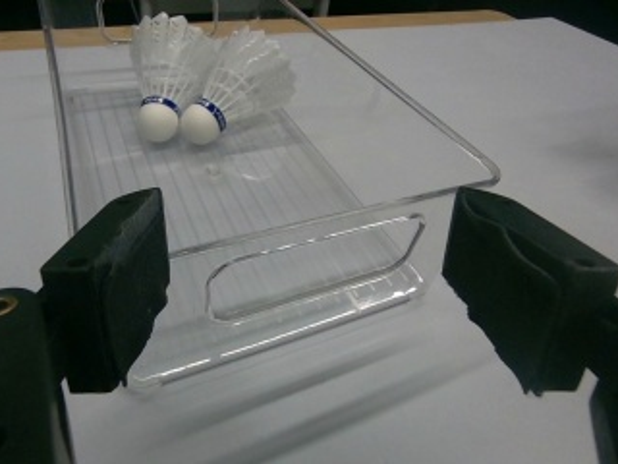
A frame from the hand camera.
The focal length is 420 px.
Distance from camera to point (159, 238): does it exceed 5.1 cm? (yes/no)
Yes.
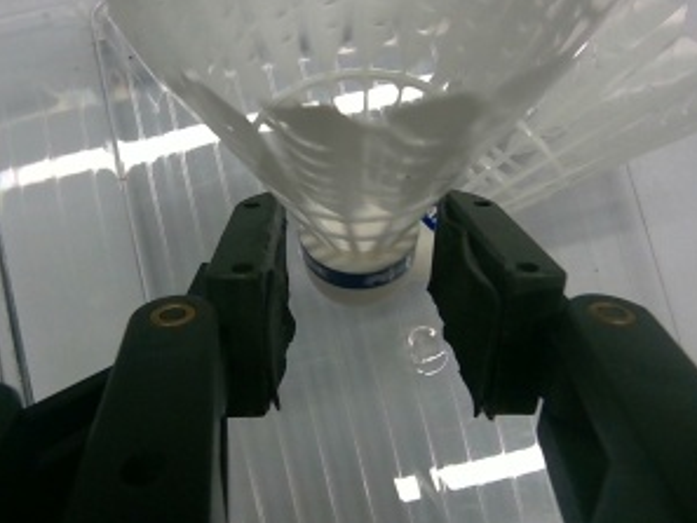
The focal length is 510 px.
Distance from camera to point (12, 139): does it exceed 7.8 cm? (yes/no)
Yes.
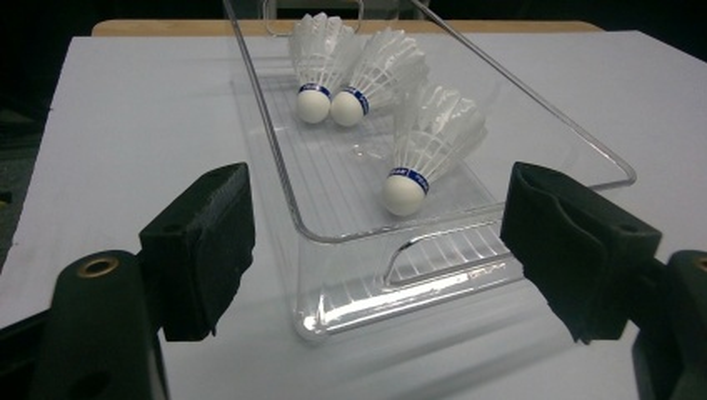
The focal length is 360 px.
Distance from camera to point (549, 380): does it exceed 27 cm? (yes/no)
No.
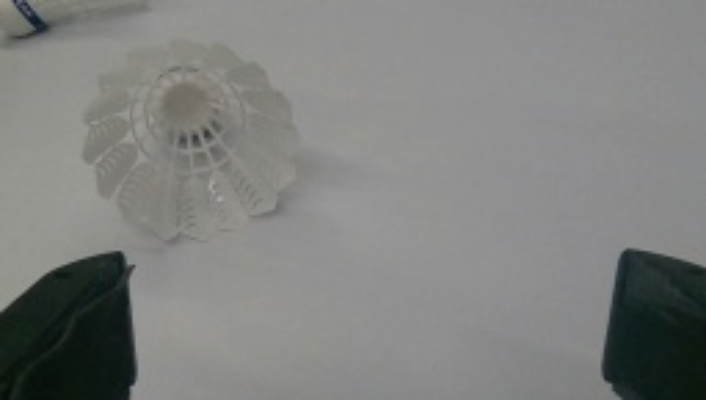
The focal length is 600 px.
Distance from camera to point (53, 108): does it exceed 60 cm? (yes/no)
No.
